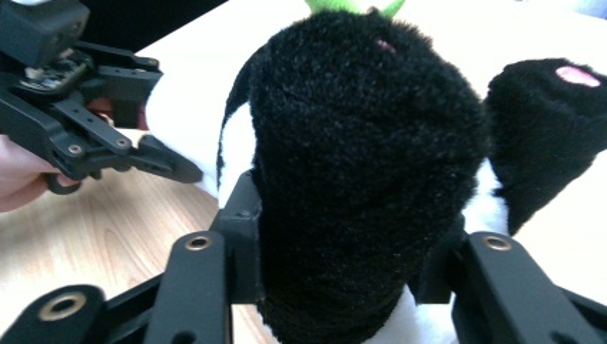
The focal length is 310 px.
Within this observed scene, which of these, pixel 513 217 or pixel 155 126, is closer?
pixel 513 217

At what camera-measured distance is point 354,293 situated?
74mm

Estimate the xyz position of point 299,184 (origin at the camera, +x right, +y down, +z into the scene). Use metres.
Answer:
(-0.001, 0.002, 0.061)

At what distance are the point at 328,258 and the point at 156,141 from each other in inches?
6.25

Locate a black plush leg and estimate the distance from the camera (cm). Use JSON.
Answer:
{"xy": [365, 172], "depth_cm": 5.4}

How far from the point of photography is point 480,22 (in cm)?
33.5

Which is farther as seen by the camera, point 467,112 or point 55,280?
point 55,280

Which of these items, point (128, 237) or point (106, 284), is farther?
point (128, 237)

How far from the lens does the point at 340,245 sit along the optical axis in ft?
0.215

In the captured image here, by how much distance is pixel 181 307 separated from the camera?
5.0 centimetres

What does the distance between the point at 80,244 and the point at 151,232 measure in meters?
0.064

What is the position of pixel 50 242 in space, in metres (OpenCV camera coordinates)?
(-0.218, 0.062, 0.267)

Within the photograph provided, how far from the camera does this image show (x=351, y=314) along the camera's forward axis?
0.265 ft

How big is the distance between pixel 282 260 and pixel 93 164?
0.154 m

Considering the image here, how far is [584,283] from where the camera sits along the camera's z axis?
176 millimetres

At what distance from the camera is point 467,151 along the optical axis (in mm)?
51

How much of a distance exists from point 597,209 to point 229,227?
24.1 cm

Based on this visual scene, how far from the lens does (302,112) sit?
5.3 cm
